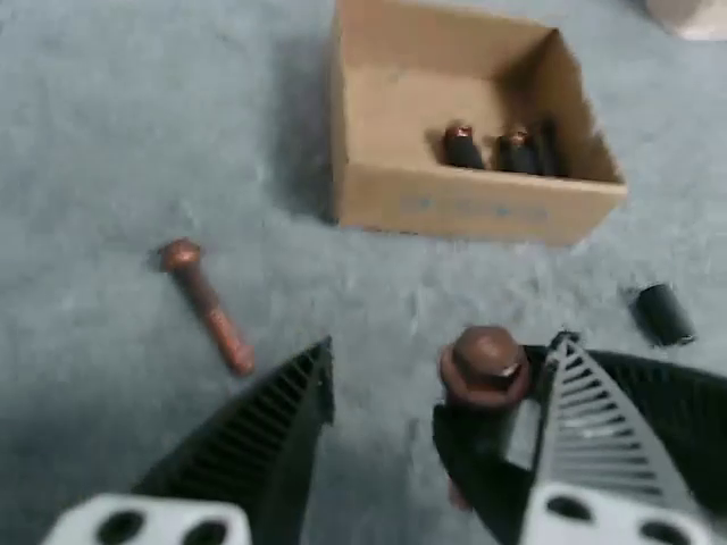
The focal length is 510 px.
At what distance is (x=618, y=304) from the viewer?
25.0cm

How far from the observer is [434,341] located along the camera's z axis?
9.01 inches

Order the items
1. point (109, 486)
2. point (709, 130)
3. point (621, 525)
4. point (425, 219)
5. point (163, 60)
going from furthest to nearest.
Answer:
point (709, 130) → point (163, 60) → point (425, 219) → point (109, 486) → point (621, 525)

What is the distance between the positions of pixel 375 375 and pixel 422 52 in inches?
7.18

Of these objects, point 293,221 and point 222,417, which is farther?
point 293,221

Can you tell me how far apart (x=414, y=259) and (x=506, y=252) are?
4.7cm

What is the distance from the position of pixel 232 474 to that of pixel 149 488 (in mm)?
13

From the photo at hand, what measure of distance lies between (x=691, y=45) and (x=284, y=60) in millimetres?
270

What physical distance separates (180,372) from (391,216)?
11.3 centimetres

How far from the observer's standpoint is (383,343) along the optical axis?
225 millimetres

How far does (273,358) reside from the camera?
0.216 metres

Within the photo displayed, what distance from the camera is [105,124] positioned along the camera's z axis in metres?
0.251

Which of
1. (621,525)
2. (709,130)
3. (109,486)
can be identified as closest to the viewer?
(621,525)

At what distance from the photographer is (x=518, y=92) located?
0.301 meters

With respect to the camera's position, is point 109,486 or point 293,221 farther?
point 293,221

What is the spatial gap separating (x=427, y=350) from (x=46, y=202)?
183mm

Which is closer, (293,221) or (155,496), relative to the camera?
(155,496)

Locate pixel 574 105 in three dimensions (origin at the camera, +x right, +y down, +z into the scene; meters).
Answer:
(0.108, -0.086, 0.264)

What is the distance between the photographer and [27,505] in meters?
0.182

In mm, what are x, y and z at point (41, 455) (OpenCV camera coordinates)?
(-119, 68, 189)

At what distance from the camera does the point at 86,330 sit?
0.688 feet

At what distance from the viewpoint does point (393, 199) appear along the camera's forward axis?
0.224m

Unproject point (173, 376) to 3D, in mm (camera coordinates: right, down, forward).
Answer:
(-77, 42, 207)
